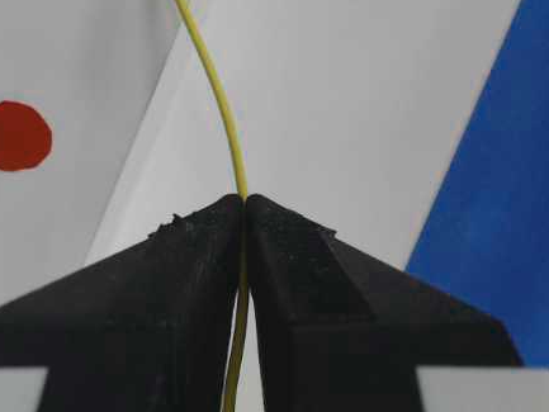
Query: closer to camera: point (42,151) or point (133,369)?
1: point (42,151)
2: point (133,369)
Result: 2
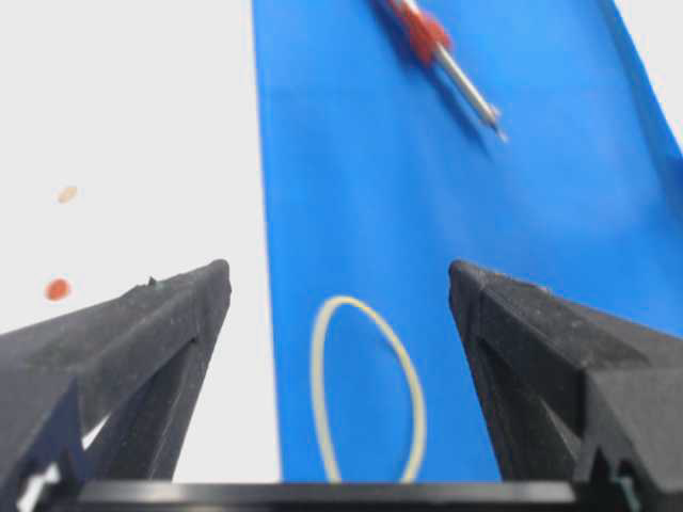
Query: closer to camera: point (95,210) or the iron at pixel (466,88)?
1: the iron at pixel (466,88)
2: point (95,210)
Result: 2
